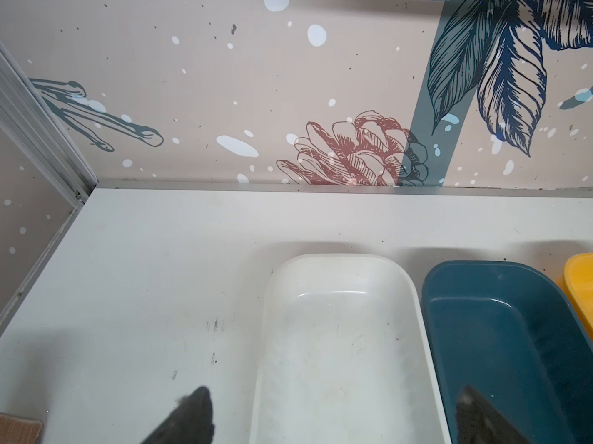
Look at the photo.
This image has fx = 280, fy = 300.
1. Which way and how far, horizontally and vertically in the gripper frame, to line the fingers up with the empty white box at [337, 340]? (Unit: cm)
right: 0.6 cm, down: 16.2 cm
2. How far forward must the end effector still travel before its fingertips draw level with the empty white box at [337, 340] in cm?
18.3 cm
